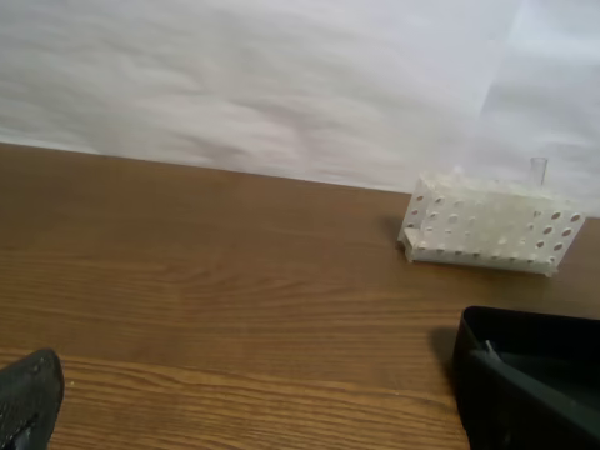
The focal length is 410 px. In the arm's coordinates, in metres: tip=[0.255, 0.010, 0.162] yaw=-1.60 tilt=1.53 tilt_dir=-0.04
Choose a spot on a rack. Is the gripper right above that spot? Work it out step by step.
Rack: at (490, 223)
Spot straight below the gripper: below the picture
Offset right in the picture: about 0.256 m
Offset up in the picture: about 0.346 m
Picture right, in the arm's axes = (cos(yaw), sin(yaw)) = (cos(-1.60), sin(-1.60)) = (-0.029, -1.000)
Picture up, in the arm's axes = (-sin(yaw), cos(yaw)) = (1.000, -0.029)
Move = offset right * picture right + offset up * picture up = 0.256 * (-0.029, -1.000) + 0.346 * (1.000, -0.029) = (0.339, -0.266) m
Target = tip + move = (0.255, 0.010) + (0.339, -0.266) = (0.594, -0.256) m
Length of the move = sqrt(0.339^2 + (-0.266)^2) = 0.431 m
Lined up (within 0.02 m)? 0.431 >= 0.02, so no
